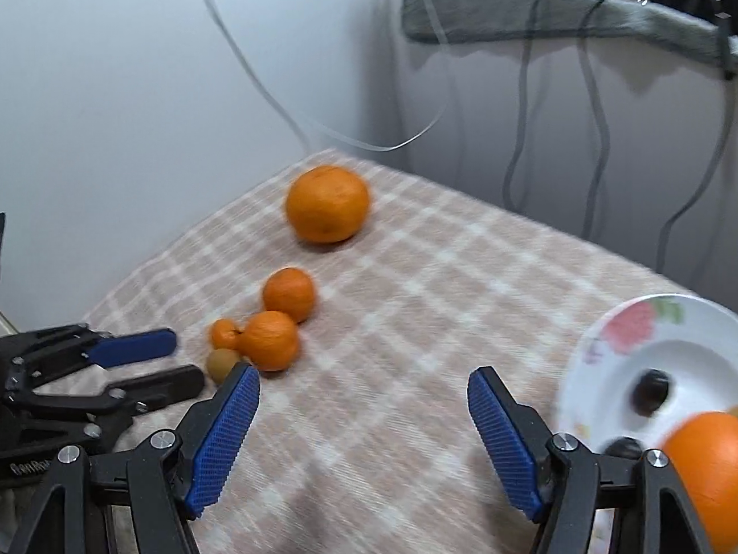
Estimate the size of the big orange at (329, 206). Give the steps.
Physical size ≈ 6.7 cm
Edges: (288, 192), (365, 218)
Size in the image = √((365 - 288)² + (218 - 192)²) = 81 px
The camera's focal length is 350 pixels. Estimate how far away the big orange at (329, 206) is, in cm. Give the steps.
Depth = focal length · physical size / size in the image = 350 · 6.7 / 81 = 29.0 cm
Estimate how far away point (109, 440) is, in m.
0.103
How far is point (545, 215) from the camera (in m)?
0.450
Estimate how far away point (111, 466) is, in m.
0.062
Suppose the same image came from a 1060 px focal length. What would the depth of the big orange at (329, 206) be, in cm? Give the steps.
Depth = focal length · physical size / size in the image = 1060 · 6.7 / 81 = 87.7 cm
